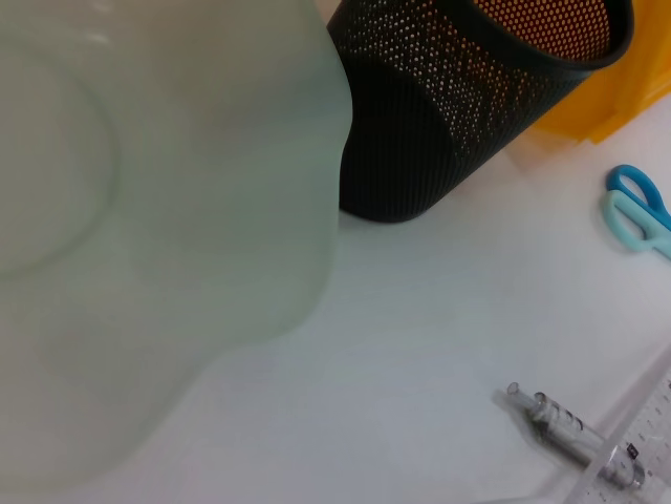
<question>Of pixel (304, 294) and pixel (574, 406), which sits deeper in the scene? Reply in plain English.</question>
<answer>I think pixel (574, 406).</answer>
<question>Can you estimate how far pixel (401, 174) is from pixel (406, 463)? No need to be exact. Reply in plain English.</question>
<answer>Estimated: 0.10 m.</answer>
<question>Find the depth of pixel (322, 111). No need to be exact. Reply in plain English.</question>
<answer>Approximately 0.21 m.</answer>
